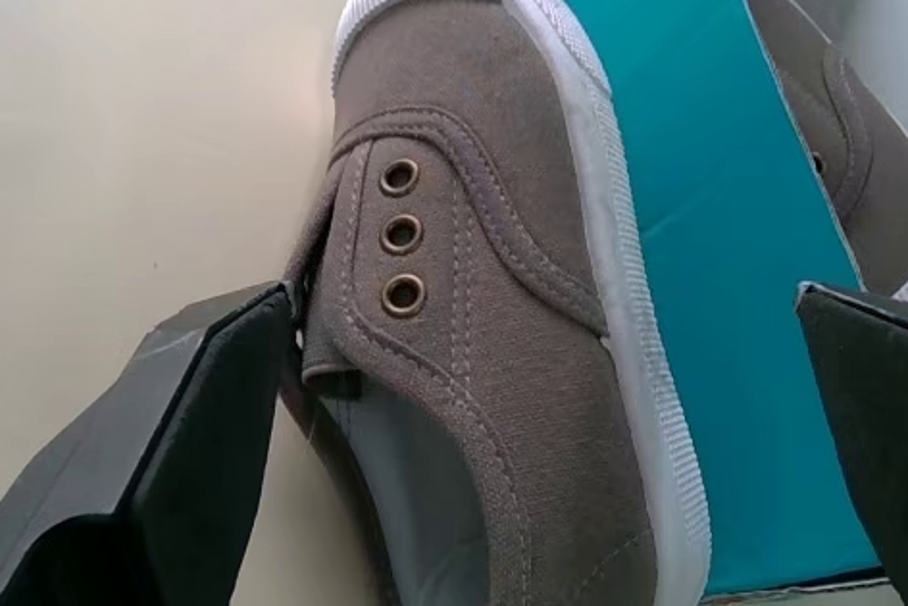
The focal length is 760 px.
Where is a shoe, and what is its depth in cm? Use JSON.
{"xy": [487, 404], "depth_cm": 11.1}
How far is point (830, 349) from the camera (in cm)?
9.7
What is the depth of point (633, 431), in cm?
11.7
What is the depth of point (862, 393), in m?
0.088
